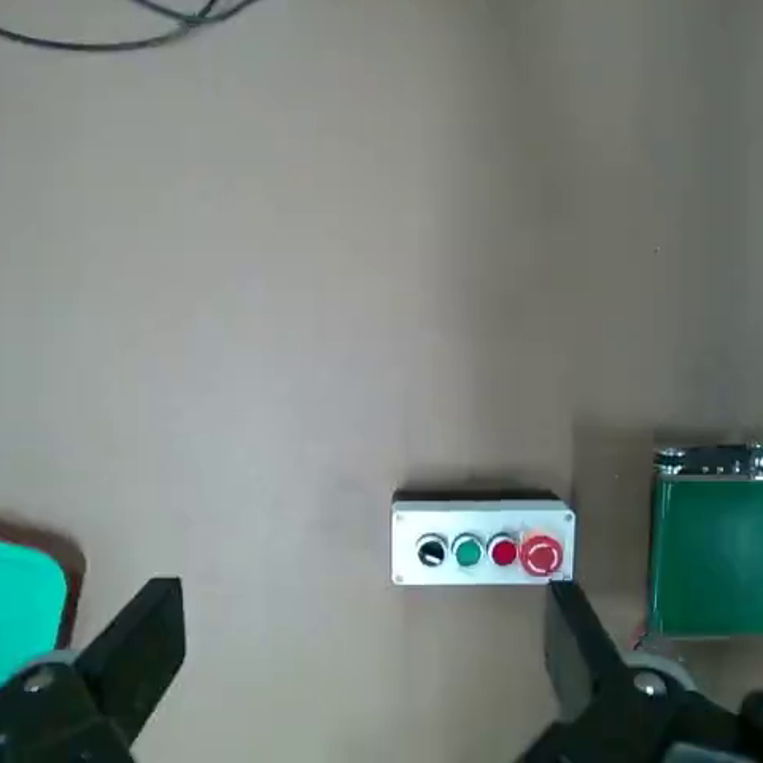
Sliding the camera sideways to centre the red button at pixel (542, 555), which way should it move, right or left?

right

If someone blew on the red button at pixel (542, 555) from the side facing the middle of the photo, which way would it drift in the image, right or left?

right

